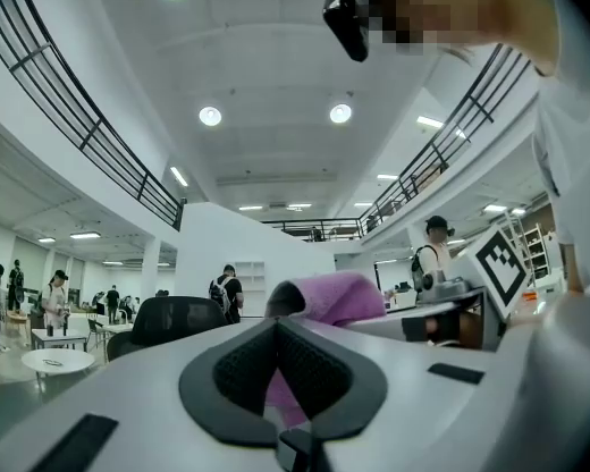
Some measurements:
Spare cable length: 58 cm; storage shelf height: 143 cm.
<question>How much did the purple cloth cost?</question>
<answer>The photo can't show what the cloth cost.</answer>
<question>Which object has the greater depth, the spot at (289, 322) or the spot at (221, 162)?</question>
<answer>the spot at (221, 162)</answer>
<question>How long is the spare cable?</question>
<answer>58 cm</answer>
<question>Can you tell how far the spot at (239, 82) is from the camera? A rough figure will do.</question>
<answer>2.9 m</answer>
<question>depth from camera for the chair located at (173, 318)
A rough figure will do.</question>
<answer>0.4 m</answer>
<question>Calculate the distance from the spot at (345, 288) to the spot at (289, 322). A rough figure will do.</question>
<answer>0.1 m</answer>
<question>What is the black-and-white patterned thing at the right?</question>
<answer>A square marker board</answer>
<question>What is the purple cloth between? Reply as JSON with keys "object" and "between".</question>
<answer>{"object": "purple cloth", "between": "gripper jaws"}</answer>
